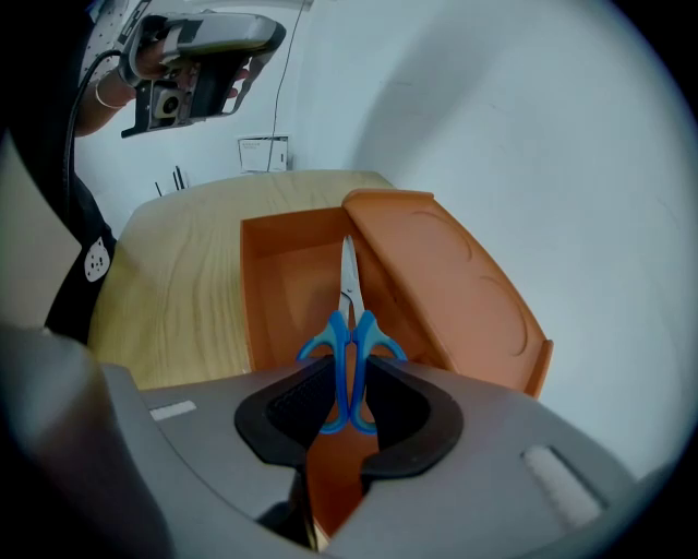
<question>I need to know: is the lid at pixel (436, 278) over 8 cm from the camera? (yes/no)</question>
<answer>yes</answer>
<question>Could you estimate how far pixel (217, 375) is from the camera?</question>
<answer>10.6 cm</answer>
<question>Check whether the distance from the camera to pixel (414, 173) exceeds 50 cm. (yes/no)</question>
<answer>no</answer>
<question>which of pixel (460, 239) and pixel (344, 318) does the camera see from farther away</question>
<answer>pixel (460, 239)</answer>
<question>I want to know how far pixel (217, 375) is from the orange container at pixel (285, 278).</question>
<answer>11.4 cm</answer>
<question>What's the straight distance from pixel (441, 284) over to the lid at pixel (436, 278)?</question>
<answer>0.6 cm</answer>
